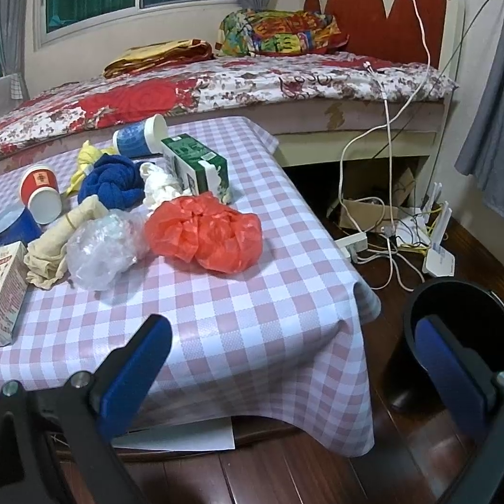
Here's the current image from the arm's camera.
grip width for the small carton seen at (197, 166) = 5.1 cm
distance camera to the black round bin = 50.9 cm
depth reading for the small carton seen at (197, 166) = 28.1 cm
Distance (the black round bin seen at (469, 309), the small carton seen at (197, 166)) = 56.7 cm
